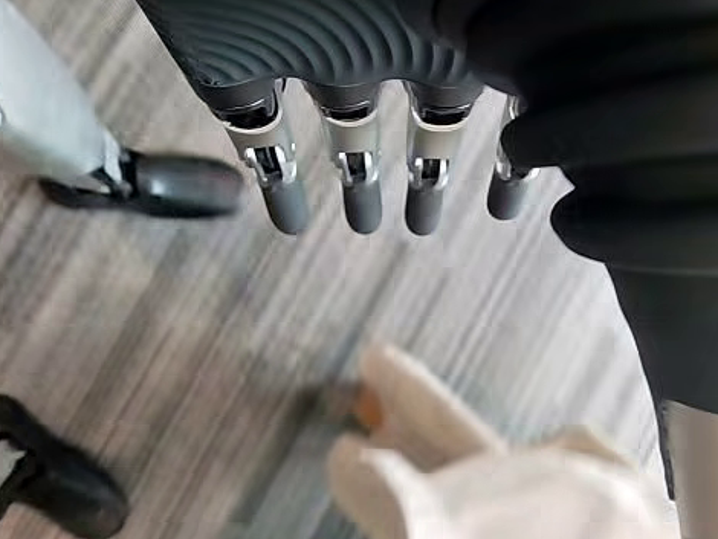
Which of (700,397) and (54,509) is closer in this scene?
(700,397)

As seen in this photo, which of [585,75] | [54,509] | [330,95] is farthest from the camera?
[54,509]

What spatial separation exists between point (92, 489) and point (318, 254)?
35.0 centimetres

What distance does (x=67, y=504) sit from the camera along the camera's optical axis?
0.488m

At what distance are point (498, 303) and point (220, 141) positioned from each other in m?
0.396

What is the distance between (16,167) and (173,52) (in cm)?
24.9

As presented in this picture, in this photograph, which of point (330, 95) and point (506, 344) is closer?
point (330, 95)

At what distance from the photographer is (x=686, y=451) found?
0.210ft

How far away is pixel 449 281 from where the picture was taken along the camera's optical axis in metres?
0.604

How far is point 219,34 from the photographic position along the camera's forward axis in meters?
0.086

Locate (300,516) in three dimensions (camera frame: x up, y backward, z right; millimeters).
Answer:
(-303, -549, -72)

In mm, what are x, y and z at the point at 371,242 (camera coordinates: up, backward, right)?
(34, -587, 17)

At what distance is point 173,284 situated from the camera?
21.45 inches

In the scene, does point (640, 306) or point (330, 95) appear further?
point (330, 95)

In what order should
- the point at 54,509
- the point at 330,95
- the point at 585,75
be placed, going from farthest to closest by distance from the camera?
1. the point at 54,509
2. the point at 330,95
3. the point at 585,75

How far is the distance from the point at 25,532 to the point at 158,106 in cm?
47.9

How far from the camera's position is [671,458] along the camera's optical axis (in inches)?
2.68

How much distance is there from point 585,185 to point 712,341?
2.6 cm

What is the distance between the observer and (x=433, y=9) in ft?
0.219

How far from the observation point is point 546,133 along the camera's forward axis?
60 mm

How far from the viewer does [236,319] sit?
55.4 cm

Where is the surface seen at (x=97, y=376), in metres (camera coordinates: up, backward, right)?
(-0.119, -0.529, -0.284)

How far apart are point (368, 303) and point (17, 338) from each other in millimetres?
375
